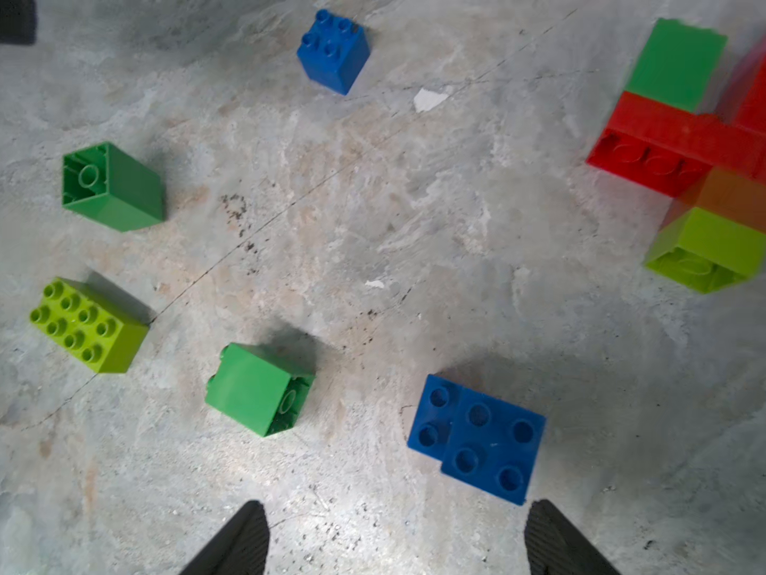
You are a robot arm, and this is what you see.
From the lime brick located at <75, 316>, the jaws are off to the right as seen in the photo.
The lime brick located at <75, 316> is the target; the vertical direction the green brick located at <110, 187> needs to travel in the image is down.
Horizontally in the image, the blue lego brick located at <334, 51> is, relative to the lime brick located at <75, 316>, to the right.
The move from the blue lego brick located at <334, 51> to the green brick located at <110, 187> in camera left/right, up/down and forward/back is 12.9 cm left, 7.9 cm down and 0.8 cm back.
